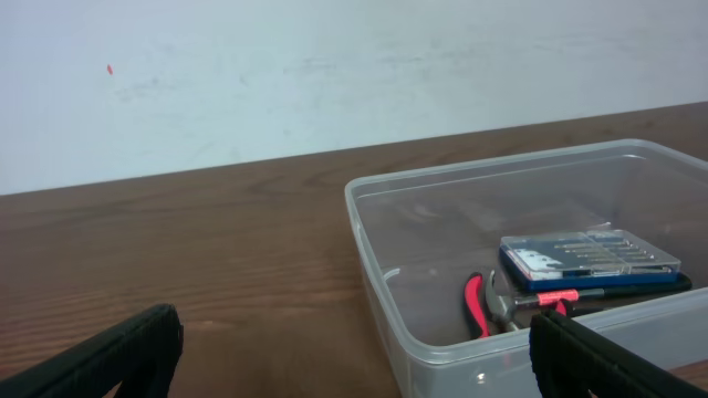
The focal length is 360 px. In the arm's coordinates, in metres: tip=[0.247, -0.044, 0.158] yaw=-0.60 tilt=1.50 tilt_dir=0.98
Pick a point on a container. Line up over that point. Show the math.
Container: at (434, 215)
Spot straight below the gripper: below the image
Gap right in the image ~ 0.072 m
Gap up in the image ~ 0.242 m
Image right, in the arm's axes = (cos(yaw), sin(yaw)) = (cos(-0.60), sin(-0.60)) = (0.825, -0.565)
Image up, in the arm's axes = (-sin(yaw), cos(yaw)) = (0.565, 0.825)
Move = gap right * image right + gap up * image up = 0.072 * (0.825, -0.565) + 0.242 * (0.565, 0.825) = (0.196, 0.159) m
New position = tip + move = (0.247, -0.044) + (0.196, 0.159) = (0.443, 0.115) m
Distance to move = sqrt(0.196**2 + 0.159**2) = 0.252 m
Lined up before moving (within 0.02 m)? 0.252 >= 0.02, so no
